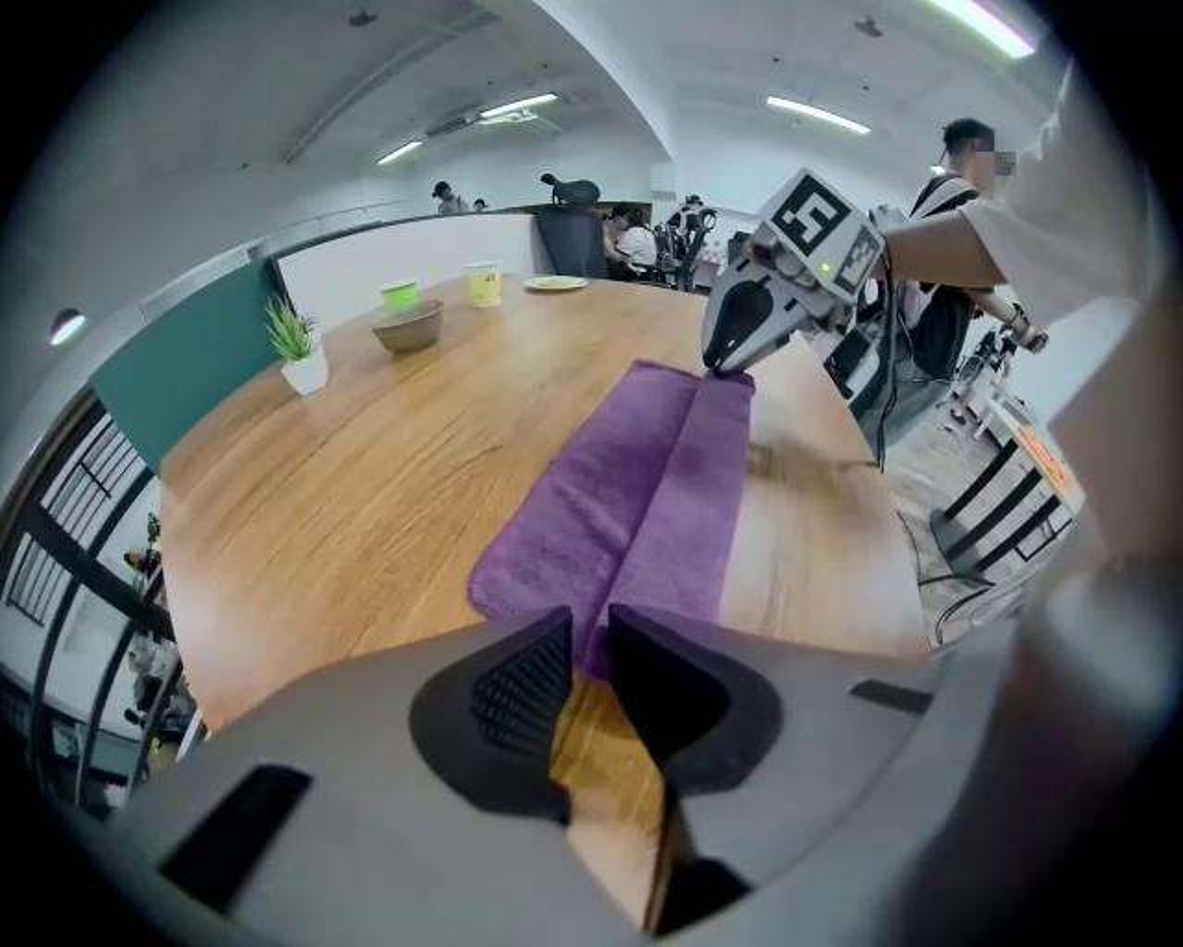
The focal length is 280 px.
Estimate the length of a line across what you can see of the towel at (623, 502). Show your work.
Actual size ~ 13.4 cm
Edge pixels: (559, 454), (723, 577)
Size in pixels = sqrt((723 - 559)**2 + (577 - 454)**2) = 205 px
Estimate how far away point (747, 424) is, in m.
0.231
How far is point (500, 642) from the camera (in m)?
0.072
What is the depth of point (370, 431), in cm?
22.1
